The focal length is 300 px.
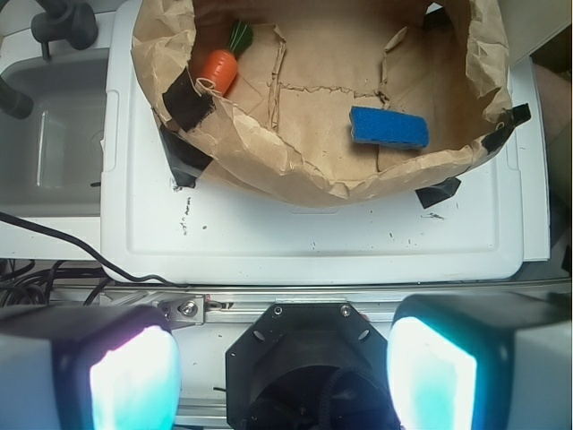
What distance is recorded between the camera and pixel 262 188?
0.614ft

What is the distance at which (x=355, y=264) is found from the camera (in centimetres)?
27.3

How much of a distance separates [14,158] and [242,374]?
1.153 feet

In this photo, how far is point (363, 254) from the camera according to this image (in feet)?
0.90

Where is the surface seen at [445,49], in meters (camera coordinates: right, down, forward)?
(0.165, -0.162, 0.266)

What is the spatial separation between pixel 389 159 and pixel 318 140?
70 millimetres

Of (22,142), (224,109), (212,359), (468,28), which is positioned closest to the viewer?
(224,109)

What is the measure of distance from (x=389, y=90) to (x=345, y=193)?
0.19m

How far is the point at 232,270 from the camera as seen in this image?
0.903 ft

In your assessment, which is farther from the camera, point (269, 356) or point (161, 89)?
point (269, 356)

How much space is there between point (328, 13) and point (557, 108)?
1.219 feet

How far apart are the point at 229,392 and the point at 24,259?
24.8cm

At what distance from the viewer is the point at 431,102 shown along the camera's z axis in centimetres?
28.2

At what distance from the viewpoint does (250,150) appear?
0.16 metres

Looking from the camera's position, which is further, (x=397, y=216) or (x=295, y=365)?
(x=397, y=216)

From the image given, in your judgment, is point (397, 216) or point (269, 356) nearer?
point (269, 356)

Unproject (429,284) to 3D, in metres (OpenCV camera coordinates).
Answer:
(0.147, 0.061, 0.272)

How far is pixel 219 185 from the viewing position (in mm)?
282

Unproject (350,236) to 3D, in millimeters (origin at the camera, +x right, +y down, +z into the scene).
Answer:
(73, 16, 276)

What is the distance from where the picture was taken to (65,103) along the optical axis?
0.33 m

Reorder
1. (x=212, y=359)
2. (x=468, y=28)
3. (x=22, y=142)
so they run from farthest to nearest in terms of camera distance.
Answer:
(x=22, y=142), (x=212, y=359), (x=468, y=28)

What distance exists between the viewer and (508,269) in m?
0.27

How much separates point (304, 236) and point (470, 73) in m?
0.18
